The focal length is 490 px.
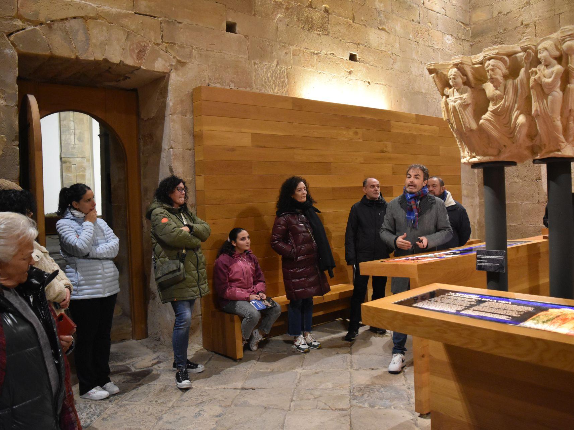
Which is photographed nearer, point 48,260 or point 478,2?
point 48,260

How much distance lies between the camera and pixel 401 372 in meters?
3.70

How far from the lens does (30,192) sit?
3091 millimetres

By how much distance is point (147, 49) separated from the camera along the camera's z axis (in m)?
4.32

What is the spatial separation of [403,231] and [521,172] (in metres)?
4.64

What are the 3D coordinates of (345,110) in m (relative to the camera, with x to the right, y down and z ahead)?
(0.66, -1.18, 5.50)

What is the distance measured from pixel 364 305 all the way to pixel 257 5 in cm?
400

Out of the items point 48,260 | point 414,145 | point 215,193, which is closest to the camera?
point 48,260

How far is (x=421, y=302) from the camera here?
2131mm

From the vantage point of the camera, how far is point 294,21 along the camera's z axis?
546 centimetres

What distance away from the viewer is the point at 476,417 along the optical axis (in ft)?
7.48

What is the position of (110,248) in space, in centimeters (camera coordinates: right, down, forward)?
(-124, 23, 347)

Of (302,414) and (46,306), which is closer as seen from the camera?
(46,306)

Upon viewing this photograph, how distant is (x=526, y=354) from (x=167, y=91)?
12.3ft

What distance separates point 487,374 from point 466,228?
2.47 meters

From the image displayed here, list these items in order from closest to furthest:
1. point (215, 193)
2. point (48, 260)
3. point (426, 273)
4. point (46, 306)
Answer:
point (46, 306) → point (48, 260) → point (426, 273) → point (215, 193)

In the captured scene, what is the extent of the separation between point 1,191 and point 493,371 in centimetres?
272

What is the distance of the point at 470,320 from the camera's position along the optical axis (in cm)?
181

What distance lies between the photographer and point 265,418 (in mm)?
3036

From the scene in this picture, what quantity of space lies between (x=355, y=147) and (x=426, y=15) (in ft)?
9.54

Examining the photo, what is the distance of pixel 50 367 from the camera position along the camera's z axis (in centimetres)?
159

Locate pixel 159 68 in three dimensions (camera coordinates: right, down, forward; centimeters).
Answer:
(-114, -131, 439)

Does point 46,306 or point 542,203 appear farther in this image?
point 542,203
